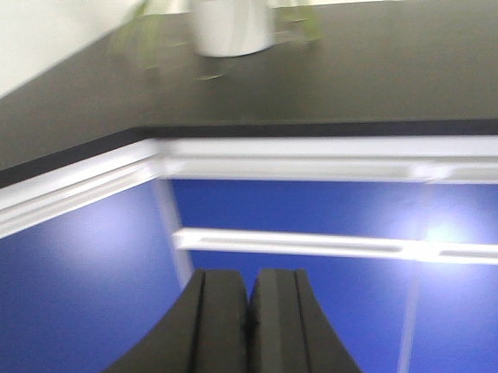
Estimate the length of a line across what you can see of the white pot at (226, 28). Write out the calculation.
Real size ≈ 14.7 cm
Opposite edges: (192, 28), (273, 28)
Size in the image = 273 − 192 = 81 px
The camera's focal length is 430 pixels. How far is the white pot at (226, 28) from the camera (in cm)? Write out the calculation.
Distance = focal length × real size ÷ size in the image = 430 × 14.7 ÷ 81 = 78.0 cm
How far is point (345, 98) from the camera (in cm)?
57.1
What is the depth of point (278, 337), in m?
0.09
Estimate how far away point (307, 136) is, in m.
0.55
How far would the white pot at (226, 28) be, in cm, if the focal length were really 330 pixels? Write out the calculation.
Distance = focal length × real size ÷ size in the image = 330 × 14.7 ÷ 81 = 59.9 cm
